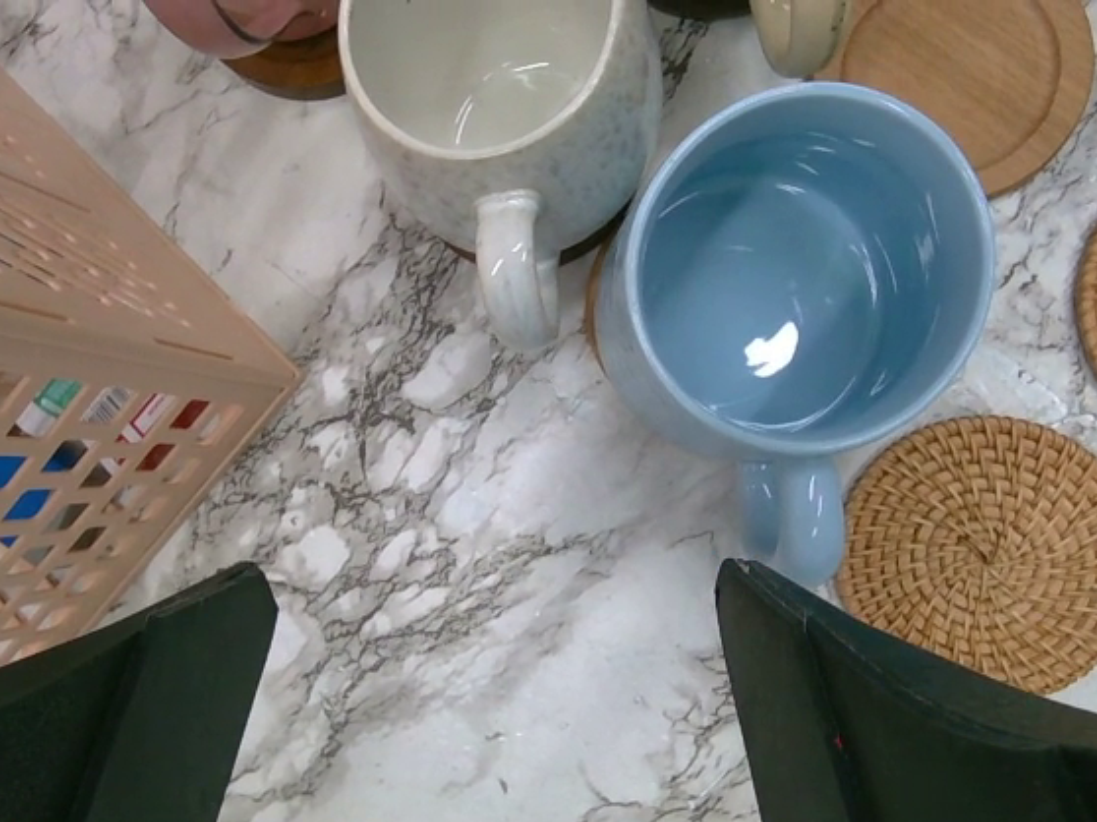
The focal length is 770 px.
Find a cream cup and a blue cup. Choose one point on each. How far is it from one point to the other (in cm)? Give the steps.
Cream cup: pixel (494, 89), depth ≈ 27.8 cm
Blue cup: pixel (795, 276), depth ≈ 26.4 cm
Difference across the image ≈ 12.6 cm
Depth difference = 27.8 - 26.4 = 1.4 cm
Total distance = √(difference across the image² + depth difference²) = √(12.6² + 1.4²) = 12.7 cm
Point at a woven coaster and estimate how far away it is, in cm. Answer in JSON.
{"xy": [991, 551], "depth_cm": 26.1}
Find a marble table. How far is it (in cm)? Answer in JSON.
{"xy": [464, 669], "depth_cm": 30.4}
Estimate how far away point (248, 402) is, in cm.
29.3
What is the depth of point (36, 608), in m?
0.292
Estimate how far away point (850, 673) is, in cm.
9.0
